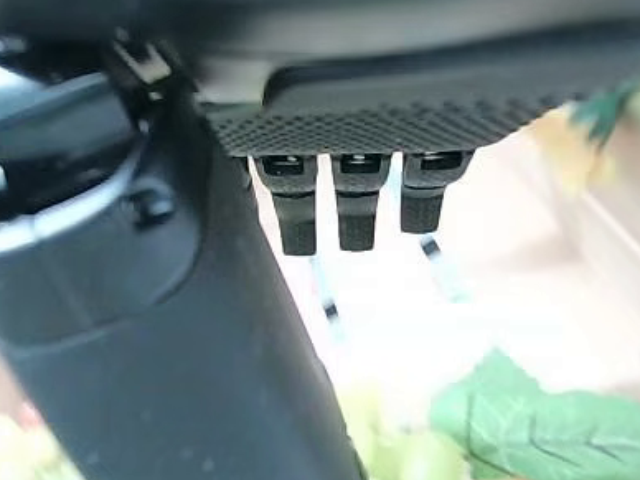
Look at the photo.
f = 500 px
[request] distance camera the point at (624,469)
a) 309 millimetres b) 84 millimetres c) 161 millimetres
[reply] c)
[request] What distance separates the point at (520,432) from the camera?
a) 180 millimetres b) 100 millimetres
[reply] a)
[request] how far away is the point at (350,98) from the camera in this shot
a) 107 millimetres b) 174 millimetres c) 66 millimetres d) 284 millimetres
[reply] c)
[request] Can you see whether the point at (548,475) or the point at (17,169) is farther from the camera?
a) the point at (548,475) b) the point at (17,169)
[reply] a)
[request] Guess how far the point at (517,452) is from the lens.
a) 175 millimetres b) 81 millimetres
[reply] a)
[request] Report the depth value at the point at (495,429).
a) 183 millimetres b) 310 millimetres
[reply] a)
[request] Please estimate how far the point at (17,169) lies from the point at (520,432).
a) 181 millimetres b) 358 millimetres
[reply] a)
